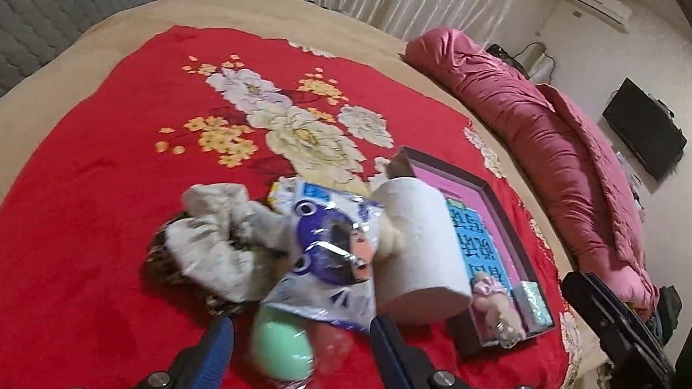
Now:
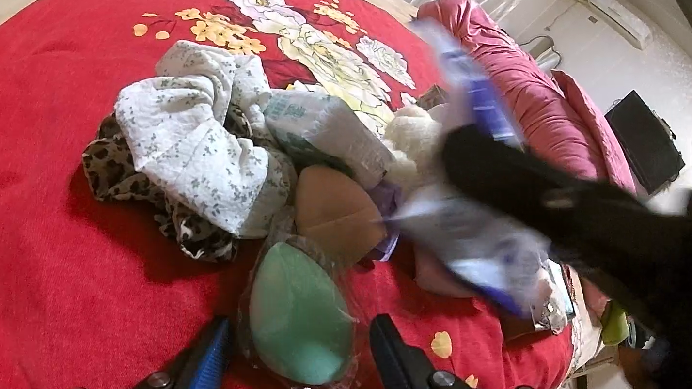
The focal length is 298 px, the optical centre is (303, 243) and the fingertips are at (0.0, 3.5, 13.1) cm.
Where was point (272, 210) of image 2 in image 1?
[261, 285]
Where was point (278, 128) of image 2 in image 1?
[260, 234]
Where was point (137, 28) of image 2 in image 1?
[158, 145]
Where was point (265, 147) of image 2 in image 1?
[251, 248]
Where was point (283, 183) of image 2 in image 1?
[263, 270]
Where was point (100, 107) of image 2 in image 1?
[148, 221]
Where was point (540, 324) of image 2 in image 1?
[493, 341]
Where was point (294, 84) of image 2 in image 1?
[279, 180]
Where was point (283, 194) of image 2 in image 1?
[265, 276]
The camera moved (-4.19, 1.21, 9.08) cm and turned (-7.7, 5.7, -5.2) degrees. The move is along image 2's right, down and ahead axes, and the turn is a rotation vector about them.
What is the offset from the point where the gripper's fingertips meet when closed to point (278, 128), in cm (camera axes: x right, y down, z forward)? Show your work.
Same point in image 1: (260, 234)
Lens distortion: too large to triangulate
Estimated depth ≈ 11.4 cm
Right of the camera ≈ -1.0 cm
Down from the camera ≈ -4.7 cm
From the fingertips = (right, down, depth) - fingertips = (-1.0, -4.7, 11.4) - (0.0, 3.5, 13.1) = (-1.0, -8.2, -1.7) cm
Between the fingers? no
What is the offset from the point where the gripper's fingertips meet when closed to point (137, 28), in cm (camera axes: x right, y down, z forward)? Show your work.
Same point in image 1: (158, 145)
Lens distortion: too large to triangulate
Estimated depth ≈ 16.4 cm
Right of the camera ≈ -13.4 cm
Down from the camera ≈ -17.3 cm
From the fingertips = (right, down, depth) - fingertips = (-13.4, -17.3, 16.4) - (0.0, 3.5, 13.1) = (-13.4, -20.8, 3.3) cm
Between the fingers? no
